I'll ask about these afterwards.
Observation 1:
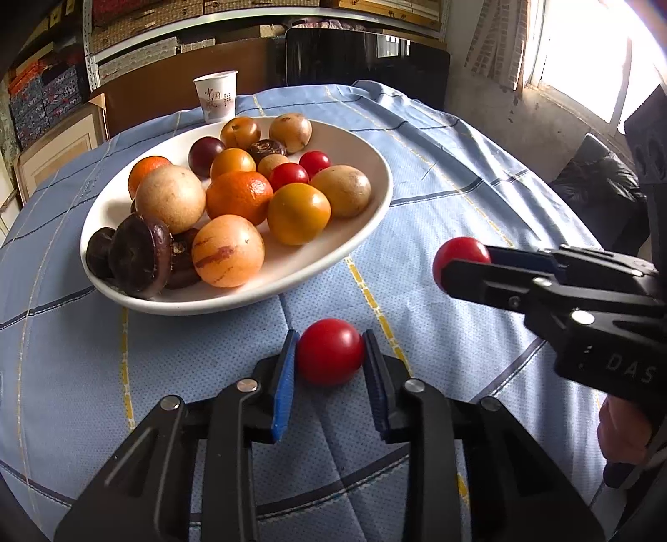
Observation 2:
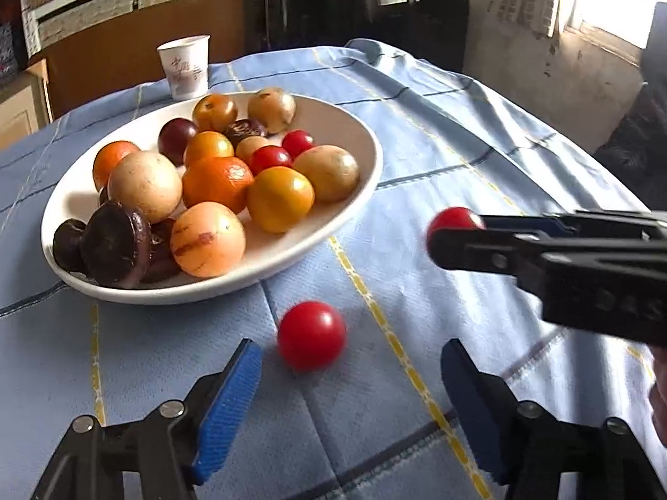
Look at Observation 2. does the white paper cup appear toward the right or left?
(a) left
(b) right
a
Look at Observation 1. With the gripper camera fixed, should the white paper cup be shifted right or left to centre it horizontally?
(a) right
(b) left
a
